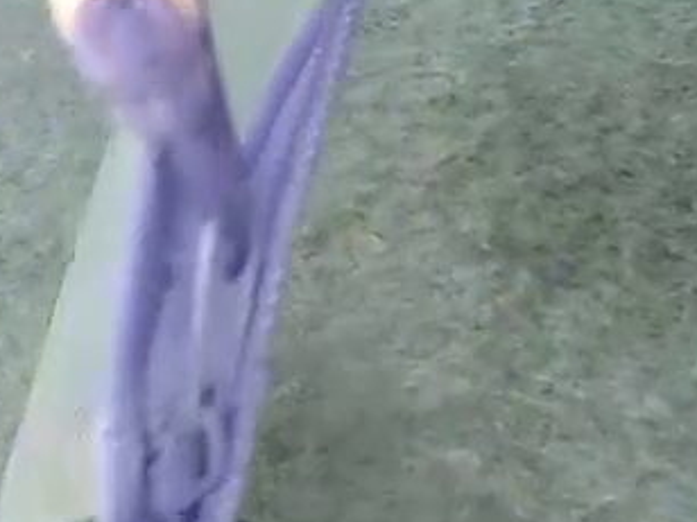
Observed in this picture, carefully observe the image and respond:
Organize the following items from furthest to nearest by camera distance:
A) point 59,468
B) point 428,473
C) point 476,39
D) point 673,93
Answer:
point 476,39, point 673,93, point 59,468, point 428,473

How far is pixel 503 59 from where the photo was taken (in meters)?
0.38

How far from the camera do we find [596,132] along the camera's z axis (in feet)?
1.12

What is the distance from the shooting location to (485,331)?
11.91 inches

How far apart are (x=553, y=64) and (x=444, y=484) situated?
163 mm

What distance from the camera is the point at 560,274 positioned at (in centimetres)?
30.9

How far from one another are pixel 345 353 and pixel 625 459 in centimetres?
8.5

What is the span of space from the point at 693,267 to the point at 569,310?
0.04 meters

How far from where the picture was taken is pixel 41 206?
1.279 feet

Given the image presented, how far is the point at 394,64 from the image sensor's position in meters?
0.39

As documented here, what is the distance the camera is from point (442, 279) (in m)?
0.32

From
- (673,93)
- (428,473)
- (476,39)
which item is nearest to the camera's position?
(428,473)

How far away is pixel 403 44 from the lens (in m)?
0.40

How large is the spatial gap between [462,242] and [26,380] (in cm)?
15.0

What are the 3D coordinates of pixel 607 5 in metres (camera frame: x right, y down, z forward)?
(0.088, -0.087, 0.381)

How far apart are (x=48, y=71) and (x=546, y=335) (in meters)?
0.26

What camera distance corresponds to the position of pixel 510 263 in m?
0.32

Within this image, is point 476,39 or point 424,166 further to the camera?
point 476,39

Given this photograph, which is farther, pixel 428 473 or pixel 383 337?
pixel 383 337

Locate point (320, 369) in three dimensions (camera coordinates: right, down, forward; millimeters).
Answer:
(-8, 33, 307)

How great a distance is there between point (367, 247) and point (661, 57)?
0.373ft

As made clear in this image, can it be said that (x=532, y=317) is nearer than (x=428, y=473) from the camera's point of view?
No

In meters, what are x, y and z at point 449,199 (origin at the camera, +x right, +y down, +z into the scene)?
(0.032, -0.019, 0.339)
